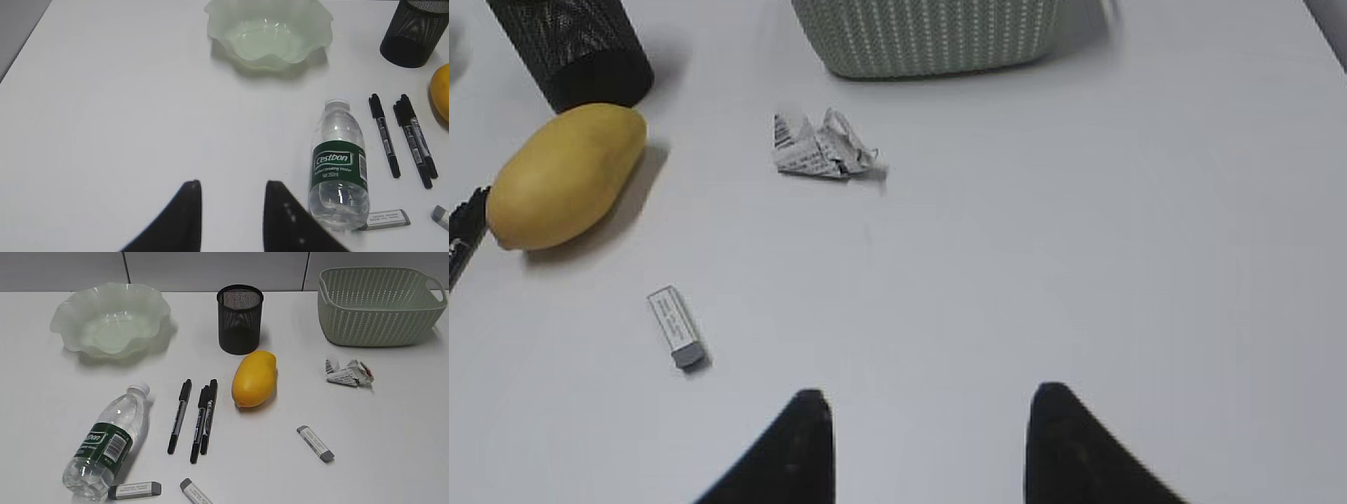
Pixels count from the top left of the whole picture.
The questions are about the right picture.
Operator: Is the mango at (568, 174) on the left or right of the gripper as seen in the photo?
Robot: For the mango at (568, 174), it's left.
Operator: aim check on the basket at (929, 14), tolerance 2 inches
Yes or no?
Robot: yes
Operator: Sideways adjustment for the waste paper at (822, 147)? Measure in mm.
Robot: Estimate: 62 millimeters left.
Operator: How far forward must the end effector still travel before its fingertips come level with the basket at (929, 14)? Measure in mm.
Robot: Approx. 395 millimeters.
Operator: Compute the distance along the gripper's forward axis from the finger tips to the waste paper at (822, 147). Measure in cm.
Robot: About 37.0 centimeters.
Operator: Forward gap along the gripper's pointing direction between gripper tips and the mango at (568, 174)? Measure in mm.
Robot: I'd say 315 millimeters.
